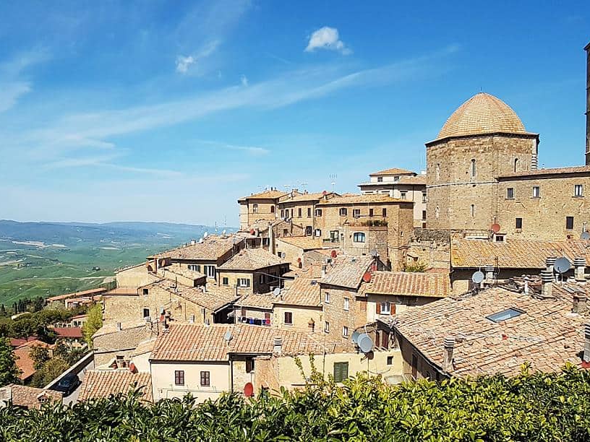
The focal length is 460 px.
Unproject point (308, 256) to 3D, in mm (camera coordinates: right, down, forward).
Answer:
(1249, 3219, 42400)

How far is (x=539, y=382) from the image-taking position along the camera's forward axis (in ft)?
23.7

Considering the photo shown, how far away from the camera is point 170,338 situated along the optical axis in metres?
21.8

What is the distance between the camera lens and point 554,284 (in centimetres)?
1562

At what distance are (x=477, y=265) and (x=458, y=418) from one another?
14668 millimetres

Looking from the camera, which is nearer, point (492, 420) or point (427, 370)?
point (492, 420)

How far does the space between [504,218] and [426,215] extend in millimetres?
8718

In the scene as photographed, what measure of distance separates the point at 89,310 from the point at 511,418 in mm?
65148

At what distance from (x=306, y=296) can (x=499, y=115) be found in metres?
27.1

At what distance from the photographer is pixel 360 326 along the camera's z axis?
22.1 m

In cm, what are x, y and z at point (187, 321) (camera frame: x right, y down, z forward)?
(-723, 677, 3171)

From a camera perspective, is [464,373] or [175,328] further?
[175,328]

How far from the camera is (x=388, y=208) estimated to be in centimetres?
4485

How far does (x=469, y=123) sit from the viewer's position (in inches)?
1635

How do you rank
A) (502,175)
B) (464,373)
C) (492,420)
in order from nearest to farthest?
1. (492,420)
2. (464,373)
3. (502,175)

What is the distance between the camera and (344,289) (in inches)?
907

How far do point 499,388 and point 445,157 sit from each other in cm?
3811

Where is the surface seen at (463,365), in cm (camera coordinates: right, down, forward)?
(387, 331, 1042)

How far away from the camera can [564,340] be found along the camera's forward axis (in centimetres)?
1099

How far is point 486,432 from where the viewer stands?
5878 mm

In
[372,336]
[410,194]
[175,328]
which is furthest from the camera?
[410,194]

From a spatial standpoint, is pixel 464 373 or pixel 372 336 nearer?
pixel 464 373

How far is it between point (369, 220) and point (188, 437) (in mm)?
38335
